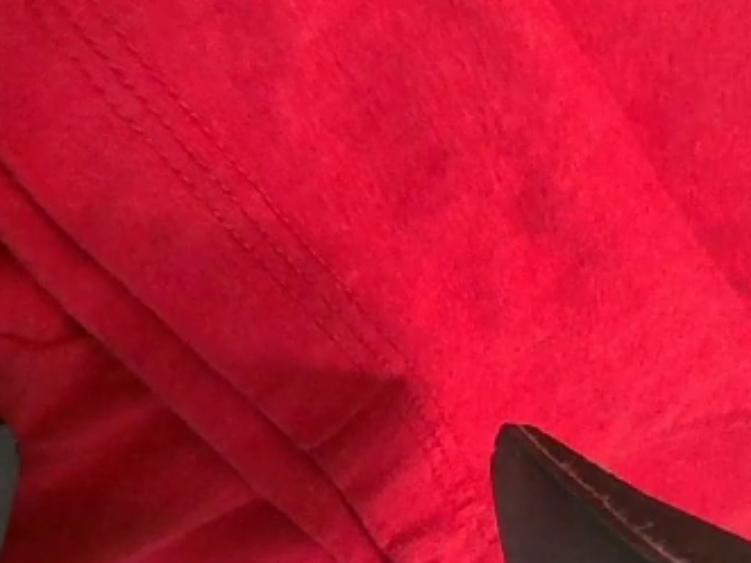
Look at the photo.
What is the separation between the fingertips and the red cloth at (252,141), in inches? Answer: 2.0 in
